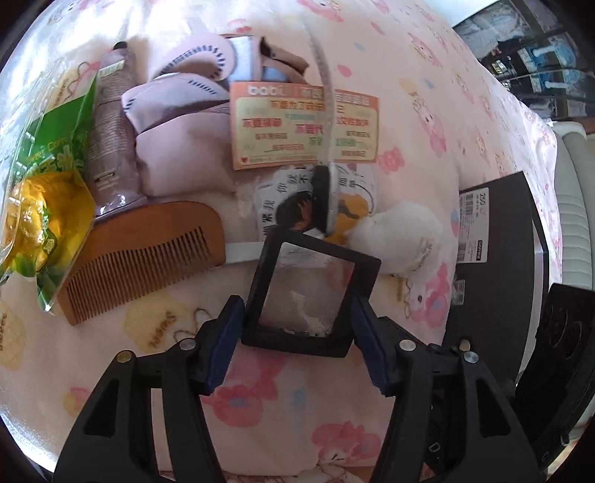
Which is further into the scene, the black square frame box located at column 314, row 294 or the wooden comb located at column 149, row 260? The black square frame box
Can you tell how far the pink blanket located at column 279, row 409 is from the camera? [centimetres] 11.8 centimetres
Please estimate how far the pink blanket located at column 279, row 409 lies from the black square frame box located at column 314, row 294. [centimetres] 8.1 centimetres
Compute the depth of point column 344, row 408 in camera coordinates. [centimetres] 13.8 centimetres
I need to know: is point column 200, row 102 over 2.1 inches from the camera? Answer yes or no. Yes
